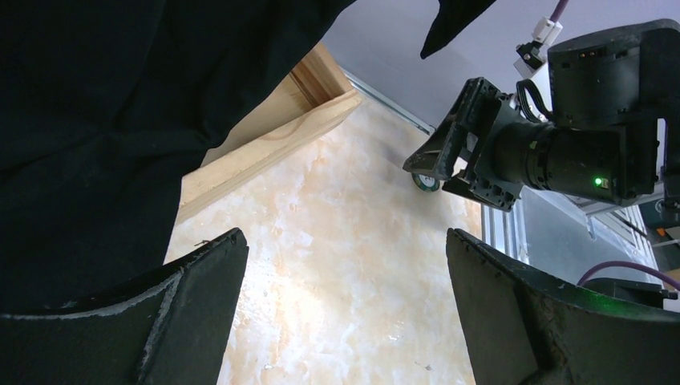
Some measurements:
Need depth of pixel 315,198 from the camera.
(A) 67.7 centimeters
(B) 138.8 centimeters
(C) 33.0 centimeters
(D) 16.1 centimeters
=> (C) 33.0 centimeters
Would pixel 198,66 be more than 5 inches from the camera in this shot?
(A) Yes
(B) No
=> (A) Yes
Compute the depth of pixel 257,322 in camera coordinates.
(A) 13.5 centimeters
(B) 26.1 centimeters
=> (B) 26.1 centimeters
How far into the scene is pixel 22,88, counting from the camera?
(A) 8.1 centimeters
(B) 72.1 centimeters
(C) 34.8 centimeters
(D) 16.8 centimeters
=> (D) 16.8 centimeters
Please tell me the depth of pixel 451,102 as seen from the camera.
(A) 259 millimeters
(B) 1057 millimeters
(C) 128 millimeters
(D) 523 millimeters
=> (D) 523 millimeters
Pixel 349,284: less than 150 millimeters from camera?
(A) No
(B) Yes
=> (A) No
